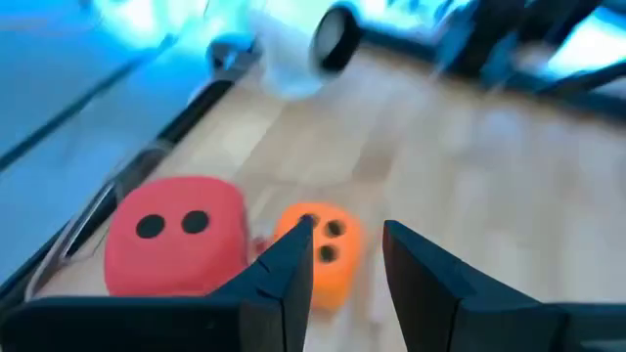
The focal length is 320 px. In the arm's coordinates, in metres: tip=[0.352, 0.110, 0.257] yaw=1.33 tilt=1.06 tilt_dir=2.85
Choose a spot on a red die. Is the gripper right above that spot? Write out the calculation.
Red die: at (176, 249)
Where the gripper would land: below the image
Error right in the image ~ -0.092 m
Error up in the image ~ 0.041 m
Image right, in the arm's axes = (cos(yaw), sin(yaw)) = (cos(1.33), sin(1.33)) = (0.238, 0.971)
Image up, in the arm's axes = (-sin(yaw), cos(yaw)) = (-0.971, 0.238)
Move = error right * image right + error up * image up = -0.092 * (0.238, 0.971) + 0.041 * (-0.971, 0.238) = (-0.062, -0.080) m
Goal = tip + move = (0.352, 0.110) + (-0.062, -0.080) = (0.290, 0.030) m
Length of the move = sqrt((-0.062)**2 + (-0.080)**2) = 0.101 m
Lined up (within 0.02 m)? 0.101 >= 0.02, so no
